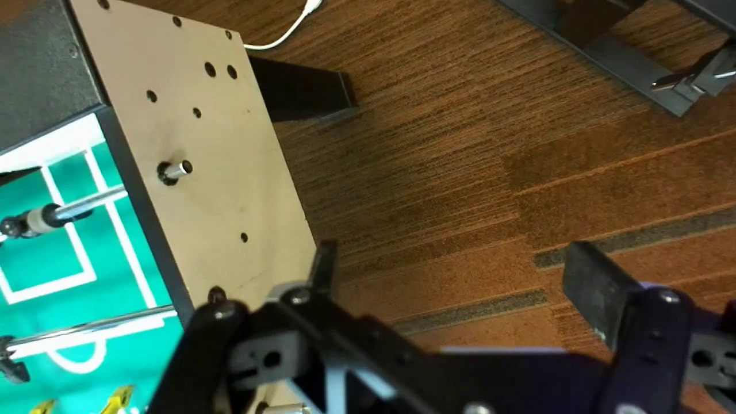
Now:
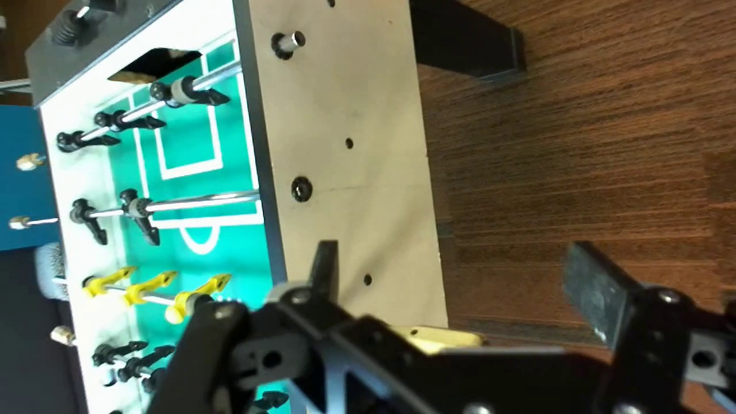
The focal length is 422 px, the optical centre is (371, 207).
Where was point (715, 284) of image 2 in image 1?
[529, 251]
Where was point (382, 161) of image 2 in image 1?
[274, 240]
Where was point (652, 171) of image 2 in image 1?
[471, 175]
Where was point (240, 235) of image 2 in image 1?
[135, 342]
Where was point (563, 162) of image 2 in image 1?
[405, 179]
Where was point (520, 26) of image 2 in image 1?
[344, 67]
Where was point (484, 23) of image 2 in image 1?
[317, 76]
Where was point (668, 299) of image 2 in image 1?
on the gripper
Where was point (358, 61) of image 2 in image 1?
[232, 158]
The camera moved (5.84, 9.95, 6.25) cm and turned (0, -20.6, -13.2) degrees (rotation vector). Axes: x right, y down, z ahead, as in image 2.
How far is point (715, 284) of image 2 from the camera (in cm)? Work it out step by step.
Same point in image 1: (529, 251)
Lens distortion: small
With the camera's turn undone = (529, 251) rotated by (0, 20.6, 13.2) degrees = (718, 325)
Shift in y = 325 − 284 = 41 px
Pixels from centre = 325 − 207 = 118 px
Depth = (focal length × move down − pixels from centre × move ahead) / shift = (422 × 9.95 − 118 × 6.25) / 41 = (4198.9 − 737.5) / 41 = 3461.4 / 41 = 84.4 cm
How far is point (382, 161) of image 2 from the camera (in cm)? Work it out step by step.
Same point in image 1: (274, 240)
Lens distortion: small
With the camera's turn undone = (274, 240) rotated by (0, 20.6, 13.2) degrees = (421, 234)
Shift in y = 234 − 161 = 73 px
Pixels from centre = 234 − 207 = 27 px
Depth = (focal length × move down − pixels from centre × move ahead) / shift = (422 × 9.95 − 27 × 6.25) / 73 = (4198.9 − 168.75) / 73 = 4030.15 / 73 = 55.2 cm
